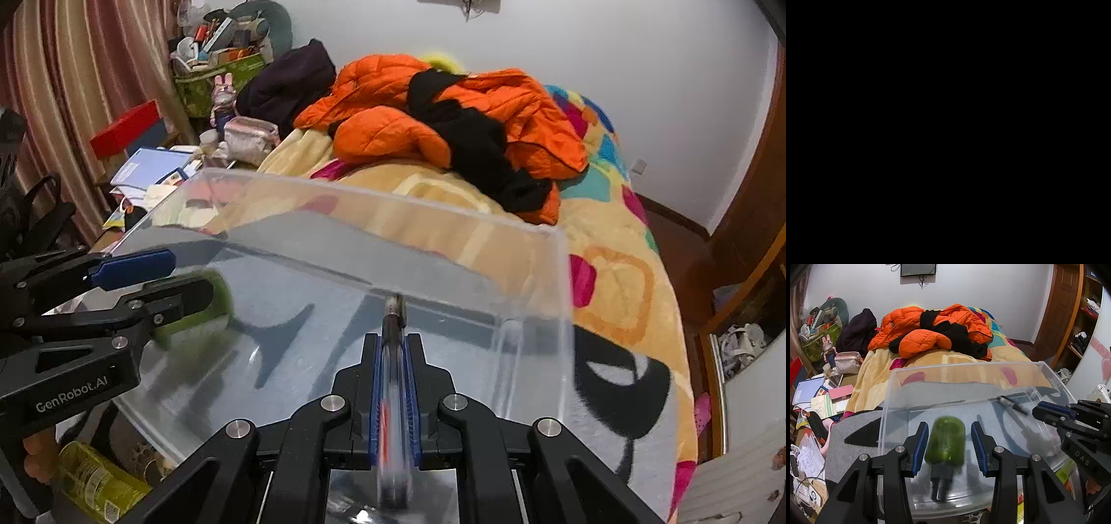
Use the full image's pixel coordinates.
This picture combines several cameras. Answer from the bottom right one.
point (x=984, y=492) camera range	0.12 meters.
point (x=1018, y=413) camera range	0.20 meters.
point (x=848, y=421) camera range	0.16 meters.
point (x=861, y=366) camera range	0.53 meters.
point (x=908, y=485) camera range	0.12 meters.
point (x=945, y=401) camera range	0.21 meters.
